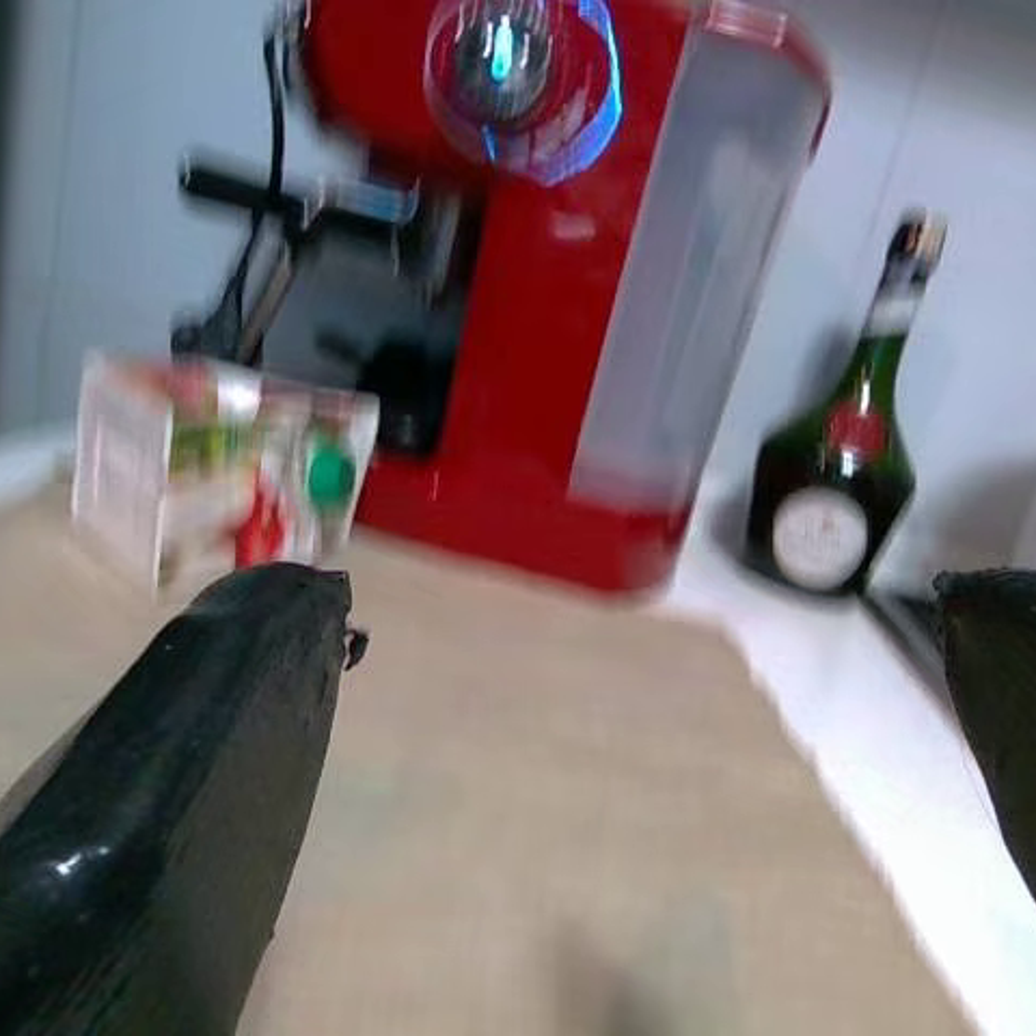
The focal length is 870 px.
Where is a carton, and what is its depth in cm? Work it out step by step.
Position in the image: (216, 462)
Opposite edges: (75, 465), (358, 492)
Apparent size = sqrt((358 - 75)^2 + (492 - 465)^2) = 284 px
True size: about 11.1 cm
Depth = focal length * true size / apparent size = 870 * 11.1 / 284 = 34.0 cm
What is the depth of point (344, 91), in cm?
39.0
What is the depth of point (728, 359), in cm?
44.9
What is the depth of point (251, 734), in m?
0.070
